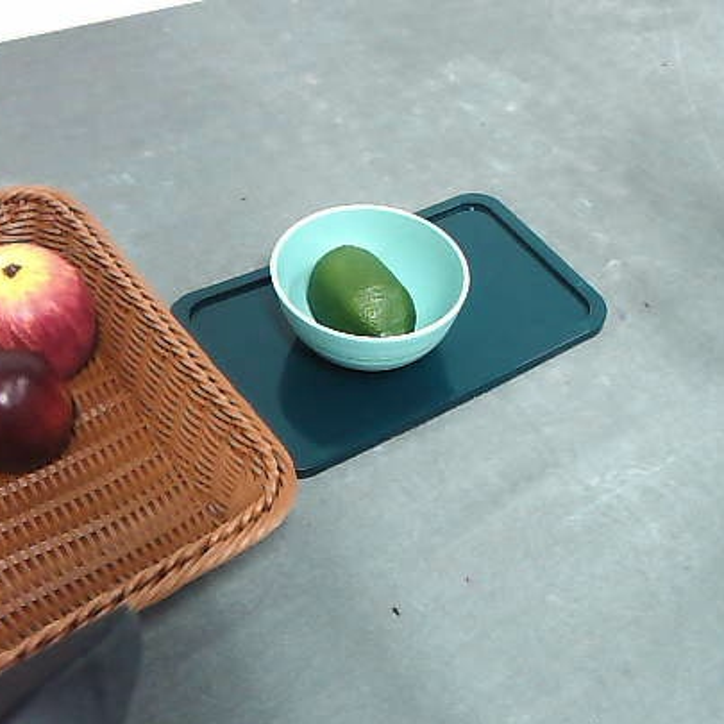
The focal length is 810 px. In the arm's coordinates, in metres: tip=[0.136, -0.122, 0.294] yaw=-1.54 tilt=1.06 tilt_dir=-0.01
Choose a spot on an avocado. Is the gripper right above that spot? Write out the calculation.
Avocado: at (363, 292)
Going straight down, the gripper lands: below the image
Error right in the image ~ -0.034 m
Error up in the image ~ 0.330 m
Image right, in the arm's axes = (cos(yaw), sin(yaw)) = (cos(-1.54), sin(-1.54)) = (0.031, -1.000)
Image up, in the arm's axes = (-sin(yaw), cos(yaw)) = (1.000, 0.031)
Move = error right * image right + error up * image up = -0.034 * (0.031, -1.000) + 0.330 * (1.000, 0.031) = (0.329, 0.044) m
New position = tip + move = (0.136, -0.122) + (0.329, 0.044) = (0.465, -0.078) m
Distance to move = sqrt(0.329**2 + 0.044**2) = 0.332 m
Lined up (within 0.02 m)? 0.332 >= 0.02, so no
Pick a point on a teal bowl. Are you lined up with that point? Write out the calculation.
Teal bowl: at (435, 267)
Going straight down, the gripper lands: below the image
Error right in the image ~ 0.010 m
Error up in the image ~ 0.362 m
Image right, in the arm's axes = (cos(yaw), sin(yaw)) = (cos(-1.54), sin(-1.54)) = (0.031, -1.000)
Image up, in the arm's axes = (-sin(yaw), cos(yaw)) = (1.000, 0.031)
Move = error right * image right + error up * image up = 0.010 * (0.031, -1.000) + 0.362 * (1.000, 0.031) = (0.362, 0.001) m
New position = tip + move = (0.136, -0.122) + (0.362, 0.001) = (0.498, -0.121) m
Distance to move = sqrt(0.362**2 + 0.001**2) = 0.362 m
Lined up (within 0.02 m)? 0.362 >= 0.02, so no
